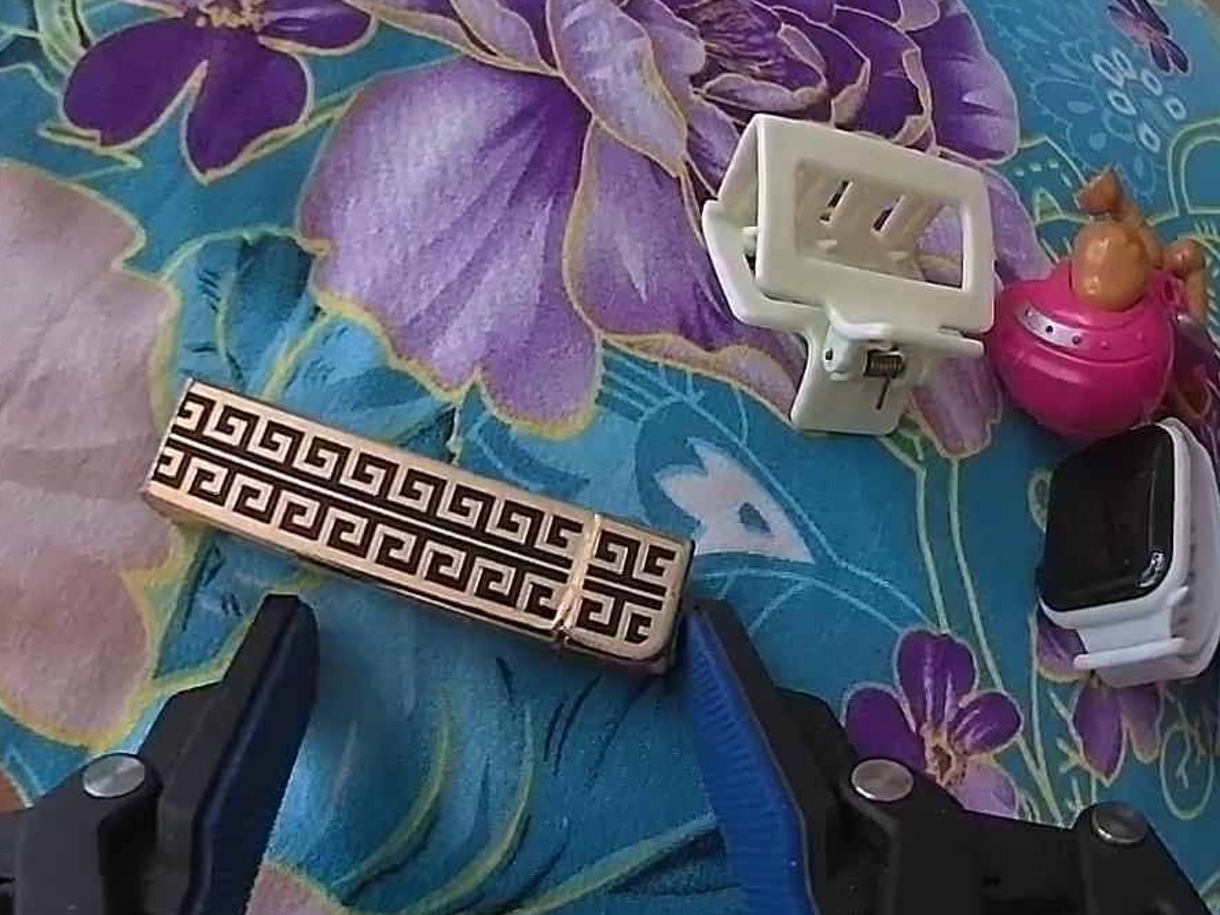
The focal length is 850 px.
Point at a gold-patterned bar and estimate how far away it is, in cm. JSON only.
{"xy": [485, 550], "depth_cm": 12.3}
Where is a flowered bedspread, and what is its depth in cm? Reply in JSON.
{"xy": [318, 35], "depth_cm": 16.9}
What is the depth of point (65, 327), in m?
0.136
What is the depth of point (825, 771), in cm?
7.6
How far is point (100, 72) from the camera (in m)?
0.157
